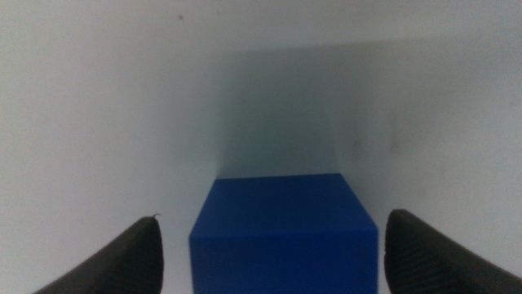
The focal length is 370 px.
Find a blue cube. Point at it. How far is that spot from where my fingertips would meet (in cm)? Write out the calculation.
Where the fingertips would meet: at (273, 243), depth ~ 11.9 cm
Blue cube: at (283, 235), depth ~ 10.6 cm
Ahead = object depth - fingertip depth = 10.6 - 11.9 = -1.3 cm
Right of the fingertips ~ 0.3 cm
Down from the fingertips ~ -0.6 cm
Straight-line distance = sqrt(ahead**2 + right**2 + down**2) = sqrt((-1.3)**2 + 0.3**2 + (-0.6)**2) = 1.5 cm
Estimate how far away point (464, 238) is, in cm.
15.3
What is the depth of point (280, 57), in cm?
13.9
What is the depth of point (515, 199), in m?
0.15
